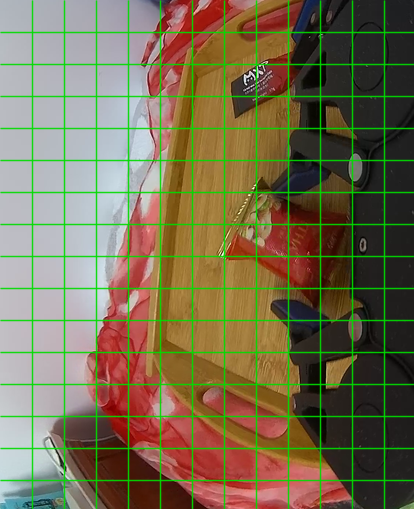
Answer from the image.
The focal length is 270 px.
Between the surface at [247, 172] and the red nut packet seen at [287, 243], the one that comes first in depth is the red nut packet seen at [287, 243].
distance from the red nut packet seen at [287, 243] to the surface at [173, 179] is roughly 16 cm
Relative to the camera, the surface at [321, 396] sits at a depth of 7 cm.
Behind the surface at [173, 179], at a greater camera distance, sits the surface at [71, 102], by 12 cm.
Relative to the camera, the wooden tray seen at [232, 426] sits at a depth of 17 cm.
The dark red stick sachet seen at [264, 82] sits 19 cm from the camera.
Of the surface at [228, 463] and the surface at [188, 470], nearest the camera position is the surface at [228, 463].
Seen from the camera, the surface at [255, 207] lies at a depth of 17 cm.
